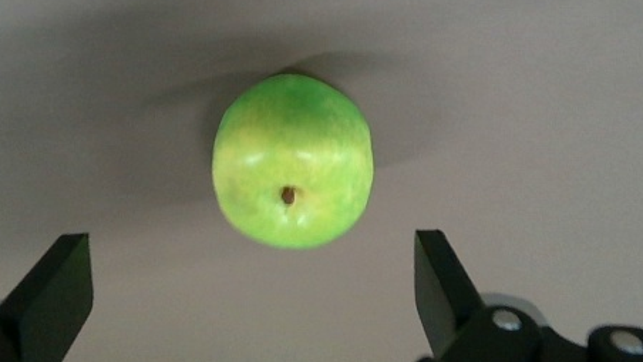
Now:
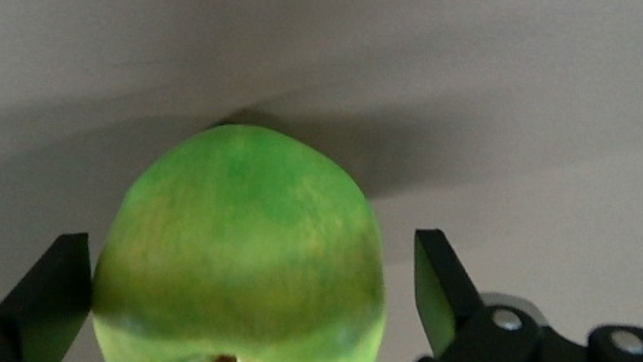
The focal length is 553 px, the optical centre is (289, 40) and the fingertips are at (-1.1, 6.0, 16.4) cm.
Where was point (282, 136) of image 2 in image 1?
[319, 80]
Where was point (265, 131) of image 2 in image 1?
[309, 78]
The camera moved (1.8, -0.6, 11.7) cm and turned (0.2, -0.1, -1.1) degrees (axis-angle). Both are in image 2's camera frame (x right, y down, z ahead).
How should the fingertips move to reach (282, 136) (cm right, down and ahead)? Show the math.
In image 1: (319, 80)
Lens distortion: small
Corrected for the turn = (319, 80) rotated by (-0.2, 0.1, 1.1) degrees = (319, 83)
Parallax in y = 83 - 136 = -53 px
Pixels from centre = 83 - 40 = 43 px
Depth = (focal length × move down - pixels from centre × move ahead) / parallax = (553 × (-0.6) - 43 × 11.7) / (-53) = (-331.8 - 503.1) / (-53) = -834.9 / (-53) = 15.8 cm
Right of the camera = (x - centre x) × depth / focal length = (282 - 289) × 15.8 / 553 = -0.2 cm
Down from the camera = (y - centre y) × depth / focal length = (136 - 40) × 15.8 / 553 = 2.7 cm
Offset = (right, down, depth) - fingertips = (-0.2, 2.7, 15.8) - (-1.1, 6.0, 16.4) = (0.9, -3.3, -0.6) cm
Between the fingers? no
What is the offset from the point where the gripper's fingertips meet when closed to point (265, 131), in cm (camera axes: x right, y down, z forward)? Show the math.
In image 1: (309, 78)
Lens distortion: small
Corrected for the turn = (309, 78) rotated by (-0.2, 0.1, 1.1) degrees = (309, 80)
Parallax in y = 80 - 131 = -51 px
Pixels from centre = 80 - 40 = 40 px
Depth = (focal length × move down - pixels from centre × move ahead) / parallax = (553 × (-0.6) - 40 × 11.7) / (-51) = (-331.8 - 468) / (-51) = -799.8 / (-51) = 15.7 cm
Right of the camera = (x - centre x) × depth / focal length = (265 - 289) × 15.7 / 553 = -0.7 cm
Down from the camera = (y - centre y) × depth / focal length = (131 - 40) × 15.7 / 553 = 2.6 cm
Offset = (right, down, depth) - fingertips = (-0.7, 2.6, 15.7) - (-1.1, 6.0, 16.4) = (0.4, -3.4, -0.7) cm
Between the fingers? no
